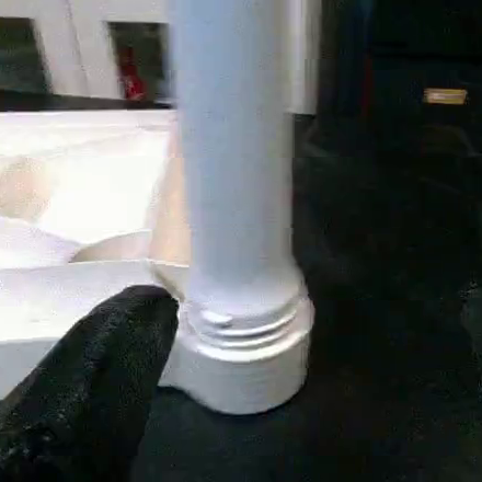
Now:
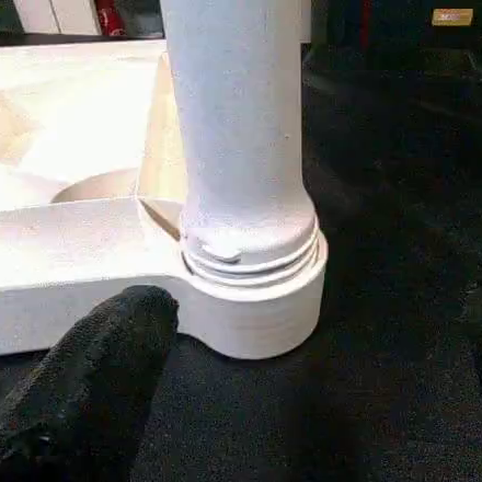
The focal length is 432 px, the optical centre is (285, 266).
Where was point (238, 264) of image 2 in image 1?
[230, 328]
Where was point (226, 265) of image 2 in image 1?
[220, 329]
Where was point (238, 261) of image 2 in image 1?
[230, 325]
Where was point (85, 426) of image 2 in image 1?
on the gripper
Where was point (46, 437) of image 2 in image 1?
on the gripper
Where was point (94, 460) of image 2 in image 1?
on the gripper
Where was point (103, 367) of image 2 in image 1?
on the gripper
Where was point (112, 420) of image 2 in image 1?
on the gripper
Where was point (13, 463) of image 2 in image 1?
on the gripper
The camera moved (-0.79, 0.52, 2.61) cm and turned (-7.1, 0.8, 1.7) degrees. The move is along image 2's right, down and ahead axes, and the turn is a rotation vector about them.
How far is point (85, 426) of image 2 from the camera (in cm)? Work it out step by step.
Same point in image 1: it moves with the camera, so can't triangulate
Estimated depth ~ 6.5 cm
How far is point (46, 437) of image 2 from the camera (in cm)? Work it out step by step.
Same point in image 1: it moves with the camera, so can't triangulate
Estimated depth ~ 5.8 cm
